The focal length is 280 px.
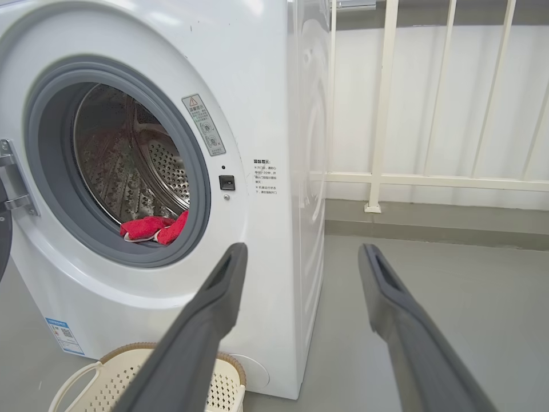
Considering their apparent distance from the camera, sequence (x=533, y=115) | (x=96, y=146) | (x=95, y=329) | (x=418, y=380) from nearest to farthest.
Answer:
(x=418, y=380), (x=95, y=329), (x=96, y=146), (x=533, y=115)

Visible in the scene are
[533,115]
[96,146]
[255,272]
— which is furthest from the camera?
[533,115]

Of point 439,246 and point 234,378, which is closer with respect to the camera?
point 234,378

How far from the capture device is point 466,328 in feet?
2.280

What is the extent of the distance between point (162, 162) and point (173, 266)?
1.542ft

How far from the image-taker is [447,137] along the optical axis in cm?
119.6

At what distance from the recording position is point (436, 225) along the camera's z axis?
1121 millimetres

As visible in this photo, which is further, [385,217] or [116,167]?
[385,217]

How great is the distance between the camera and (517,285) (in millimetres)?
834

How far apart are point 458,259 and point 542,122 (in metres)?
0.603

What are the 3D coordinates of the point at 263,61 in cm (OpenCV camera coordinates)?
(-1.2, -16.1, 32.8)

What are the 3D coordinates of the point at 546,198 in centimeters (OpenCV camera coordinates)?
(123.2, -4.0, 116.4)

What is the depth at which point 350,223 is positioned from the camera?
1.224m

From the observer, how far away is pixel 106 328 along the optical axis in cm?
59.7

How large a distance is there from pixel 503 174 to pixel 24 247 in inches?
63.46

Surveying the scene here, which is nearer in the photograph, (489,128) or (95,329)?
(95,329)

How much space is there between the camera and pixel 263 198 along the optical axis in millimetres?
387

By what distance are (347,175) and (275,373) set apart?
39.11 inches

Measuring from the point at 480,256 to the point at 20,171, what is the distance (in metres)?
1.360

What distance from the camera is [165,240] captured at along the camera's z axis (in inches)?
21.12

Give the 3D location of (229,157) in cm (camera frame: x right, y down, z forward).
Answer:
(-6.2, -6.7, 39.9)

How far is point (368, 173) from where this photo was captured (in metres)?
1.309

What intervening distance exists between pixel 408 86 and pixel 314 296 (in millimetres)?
1015
